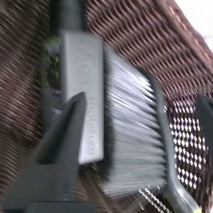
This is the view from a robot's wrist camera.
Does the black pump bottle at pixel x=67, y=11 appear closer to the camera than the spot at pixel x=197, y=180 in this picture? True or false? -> True.
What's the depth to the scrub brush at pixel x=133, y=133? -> About 18.9 cm.
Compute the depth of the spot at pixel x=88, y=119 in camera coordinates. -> About 16.7 cm.
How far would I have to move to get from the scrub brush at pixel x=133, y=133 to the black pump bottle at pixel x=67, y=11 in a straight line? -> About 11.4 cm.
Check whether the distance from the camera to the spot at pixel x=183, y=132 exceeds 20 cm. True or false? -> True.
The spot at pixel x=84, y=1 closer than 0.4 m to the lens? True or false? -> True.
